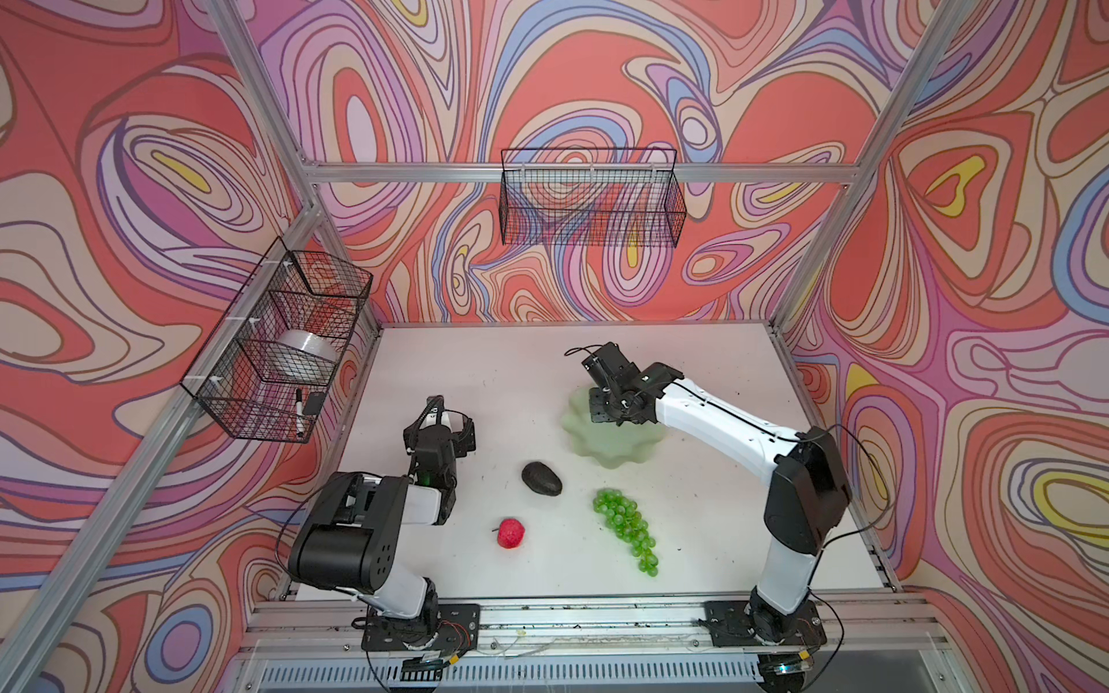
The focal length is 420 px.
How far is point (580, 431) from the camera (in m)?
0.983
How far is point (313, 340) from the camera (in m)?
0.751
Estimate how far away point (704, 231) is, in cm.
105.3
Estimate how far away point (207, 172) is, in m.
0.679
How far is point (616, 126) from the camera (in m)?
0.885
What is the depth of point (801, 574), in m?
0.563
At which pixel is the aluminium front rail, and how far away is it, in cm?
(283, 625), 75.9 cm
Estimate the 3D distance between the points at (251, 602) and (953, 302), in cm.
133.5
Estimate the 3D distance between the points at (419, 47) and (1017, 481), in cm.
120.4
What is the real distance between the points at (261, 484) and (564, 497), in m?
0.586
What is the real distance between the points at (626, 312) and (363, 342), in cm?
77.8
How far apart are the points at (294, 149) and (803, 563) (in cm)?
114.2
